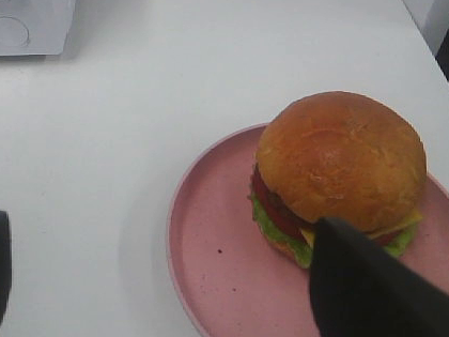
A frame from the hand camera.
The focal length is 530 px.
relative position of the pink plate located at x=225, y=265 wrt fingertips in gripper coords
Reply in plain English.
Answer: 0.045 m to the right, 0.160 m down and 0.208 m forward in the gripper frame.
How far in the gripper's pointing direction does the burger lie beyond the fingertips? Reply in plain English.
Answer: 0.185 m ahead.
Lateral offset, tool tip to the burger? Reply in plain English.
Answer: 0.108 m to the right, approximately.
